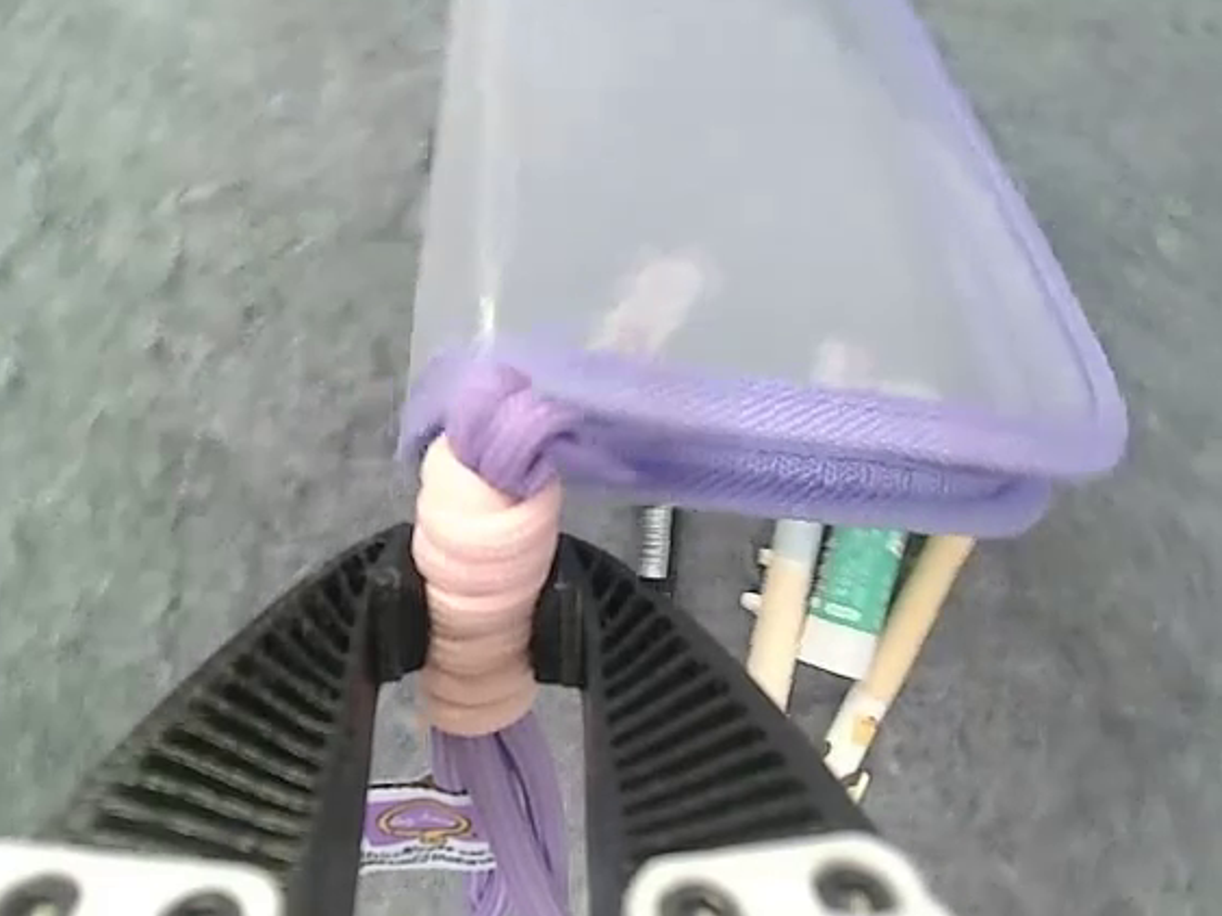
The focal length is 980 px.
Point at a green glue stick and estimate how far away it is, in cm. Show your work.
Pixel: (847, 608)
Endpoints: (815, 587), (886, 607)
Size in the image = √((886 - 815)² + (607 - 587)²) = 74 px
Real size ≈ 2.0 cm
Depth = focal length × real size / size in the image = 980 × 2.0 / 74 = 26.5 cm
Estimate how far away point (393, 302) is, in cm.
28.7
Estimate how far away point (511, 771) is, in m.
0.139
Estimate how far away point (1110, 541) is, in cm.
28.7
